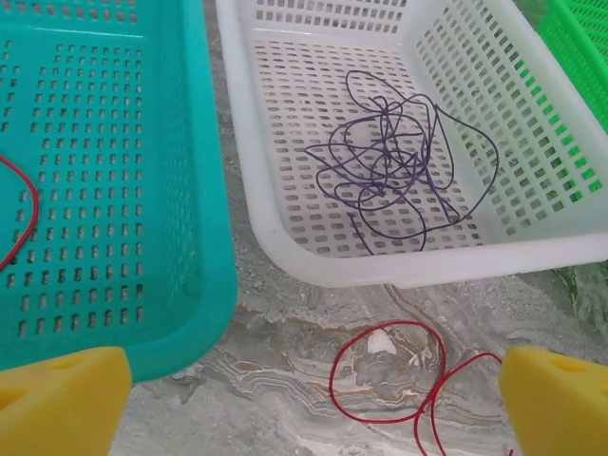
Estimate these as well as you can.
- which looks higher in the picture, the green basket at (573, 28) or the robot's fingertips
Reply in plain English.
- The green basket at (573, 28) is higher in the picture.
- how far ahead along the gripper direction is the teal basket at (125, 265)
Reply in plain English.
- Something like 5.5 inches.
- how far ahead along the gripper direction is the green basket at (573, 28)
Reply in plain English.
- Something like 13.6 inches.
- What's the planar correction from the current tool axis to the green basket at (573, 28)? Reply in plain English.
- To line the gripper up with the green basket at (573, 28) in its own frame, it should move 10.0 inches to the right and 3.6 inches up.
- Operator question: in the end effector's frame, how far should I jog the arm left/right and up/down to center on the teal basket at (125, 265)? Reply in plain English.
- To center the teal basket at (125, 265) on the tool axis, the gripper moves 4.9 inches to the left and 2.2 inches down.
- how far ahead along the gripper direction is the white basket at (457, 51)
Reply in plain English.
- Something like 13.7 inches.
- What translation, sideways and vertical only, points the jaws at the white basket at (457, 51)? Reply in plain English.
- Go 5.7 inches to the right and 2.8 inches up.
